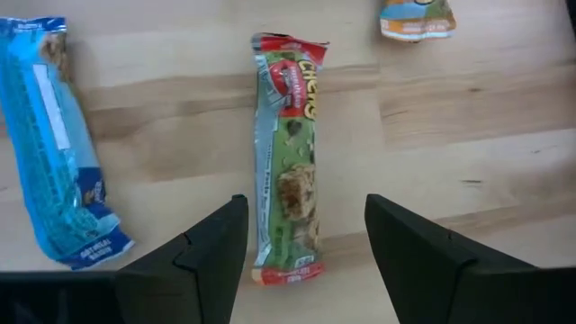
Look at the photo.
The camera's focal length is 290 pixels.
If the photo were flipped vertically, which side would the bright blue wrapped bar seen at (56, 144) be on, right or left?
left
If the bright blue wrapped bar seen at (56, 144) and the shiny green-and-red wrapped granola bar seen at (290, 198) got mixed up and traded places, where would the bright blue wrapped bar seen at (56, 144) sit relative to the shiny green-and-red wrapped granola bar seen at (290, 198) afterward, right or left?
right
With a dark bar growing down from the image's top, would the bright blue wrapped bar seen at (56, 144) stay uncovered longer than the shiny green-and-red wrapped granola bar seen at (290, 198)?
no
